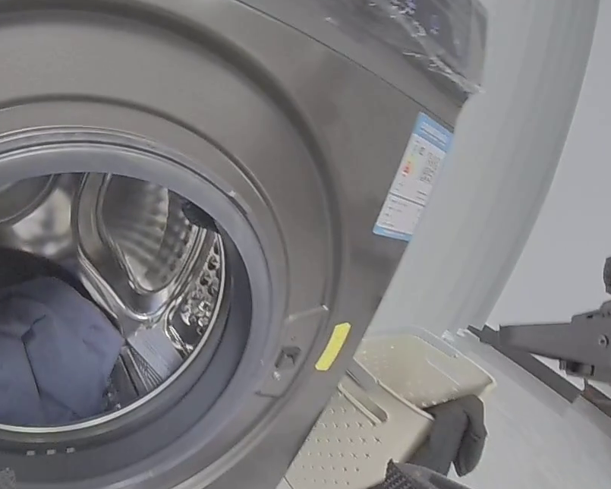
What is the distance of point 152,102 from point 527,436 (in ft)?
5.96

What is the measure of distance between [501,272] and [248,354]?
7.499ft

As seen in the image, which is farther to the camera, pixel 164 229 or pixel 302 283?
pixel 164 229

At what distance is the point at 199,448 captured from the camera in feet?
1.15

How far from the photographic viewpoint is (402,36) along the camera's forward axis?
278 millimetres

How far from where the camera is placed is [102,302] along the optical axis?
53.0cm

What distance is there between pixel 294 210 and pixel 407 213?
0.13m

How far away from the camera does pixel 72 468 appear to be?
291mm

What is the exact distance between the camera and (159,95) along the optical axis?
0.668 ft

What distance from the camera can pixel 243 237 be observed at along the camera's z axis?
27.5cm

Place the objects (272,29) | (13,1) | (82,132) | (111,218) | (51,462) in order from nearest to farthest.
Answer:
(13,1), (82,132), (272,29), (51,462), (111,218)

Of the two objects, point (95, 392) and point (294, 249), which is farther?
point (95, 392)

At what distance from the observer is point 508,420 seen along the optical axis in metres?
1.53

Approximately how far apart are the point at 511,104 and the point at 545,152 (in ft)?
2.00

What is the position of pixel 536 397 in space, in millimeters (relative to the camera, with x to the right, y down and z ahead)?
(1237, 747, 1906)

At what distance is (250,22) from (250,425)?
36.3cm

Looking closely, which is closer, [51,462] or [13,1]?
[13,1]

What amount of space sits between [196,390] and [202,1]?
1.091 ft

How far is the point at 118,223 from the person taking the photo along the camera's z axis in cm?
50.5

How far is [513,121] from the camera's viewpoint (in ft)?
5.45

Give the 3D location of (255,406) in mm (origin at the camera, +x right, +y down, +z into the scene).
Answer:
(-45, 162, 377)

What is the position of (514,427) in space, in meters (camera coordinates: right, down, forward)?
(0.892, 0.712, 1.493)

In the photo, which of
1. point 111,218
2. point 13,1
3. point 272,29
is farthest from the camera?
point 111,218
